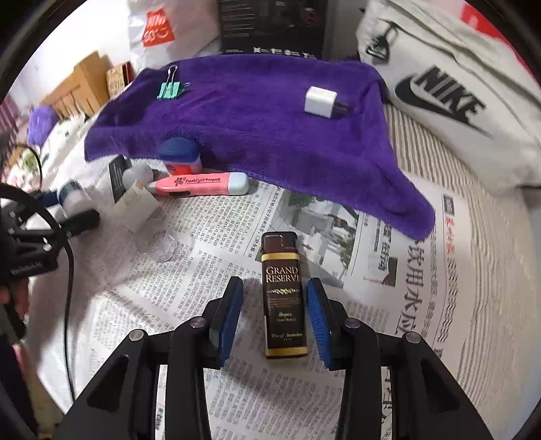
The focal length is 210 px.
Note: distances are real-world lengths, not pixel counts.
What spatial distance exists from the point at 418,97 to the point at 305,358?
302 mm

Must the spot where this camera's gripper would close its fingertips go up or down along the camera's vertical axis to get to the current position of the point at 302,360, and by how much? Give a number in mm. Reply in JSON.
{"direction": "down", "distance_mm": 38}

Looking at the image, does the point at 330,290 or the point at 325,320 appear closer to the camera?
the point at 325,320

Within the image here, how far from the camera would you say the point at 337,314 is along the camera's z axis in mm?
83

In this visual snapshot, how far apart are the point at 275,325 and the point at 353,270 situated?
0.204ft

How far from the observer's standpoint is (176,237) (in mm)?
141

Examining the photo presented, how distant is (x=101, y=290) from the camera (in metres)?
0.12

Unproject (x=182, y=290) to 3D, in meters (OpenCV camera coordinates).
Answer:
(-0.060, 0.039, 0.122)

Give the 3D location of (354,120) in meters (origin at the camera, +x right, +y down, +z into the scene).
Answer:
(0.086, -0.118, 0.191)

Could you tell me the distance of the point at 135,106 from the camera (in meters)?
0.21

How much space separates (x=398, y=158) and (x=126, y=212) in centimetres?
24.7

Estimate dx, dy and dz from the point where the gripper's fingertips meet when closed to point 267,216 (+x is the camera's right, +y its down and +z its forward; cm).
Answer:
(-0.6, -4.6, 1.9)

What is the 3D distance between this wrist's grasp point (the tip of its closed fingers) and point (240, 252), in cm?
3.3

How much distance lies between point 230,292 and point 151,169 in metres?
0.13

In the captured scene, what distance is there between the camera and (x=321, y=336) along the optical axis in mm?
77

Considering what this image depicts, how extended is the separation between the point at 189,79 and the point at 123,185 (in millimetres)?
230

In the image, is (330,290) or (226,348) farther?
(330,290)

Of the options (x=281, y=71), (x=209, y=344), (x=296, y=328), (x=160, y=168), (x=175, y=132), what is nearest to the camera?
(x=209, y=344)

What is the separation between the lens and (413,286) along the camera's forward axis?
120mm

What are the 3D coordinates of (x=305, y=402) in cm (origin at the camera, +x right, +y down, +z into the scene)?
(1.8, 9.9, 9.0)

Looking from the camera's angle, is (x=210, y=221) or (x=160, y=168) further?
(x=160, y=168)

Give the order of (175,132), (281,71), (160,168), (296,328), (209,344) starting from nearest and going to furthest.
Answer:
(209,344)
(296,328)
(175,132)
(160,168)
(281,71)

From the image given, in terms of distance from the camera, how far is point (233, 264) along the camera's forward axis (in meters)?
0.13

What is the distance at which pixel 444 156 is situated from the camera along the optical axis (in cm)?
18.6

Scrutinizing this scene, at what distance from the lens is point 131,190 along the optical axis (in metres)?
0.13

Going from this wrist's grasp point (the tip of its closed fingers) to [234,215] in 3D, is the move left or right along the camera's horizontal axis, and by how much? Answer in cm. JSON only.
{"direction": "left", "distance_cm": 3.0}

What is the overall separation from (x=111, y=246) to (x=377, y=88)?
32.2cm
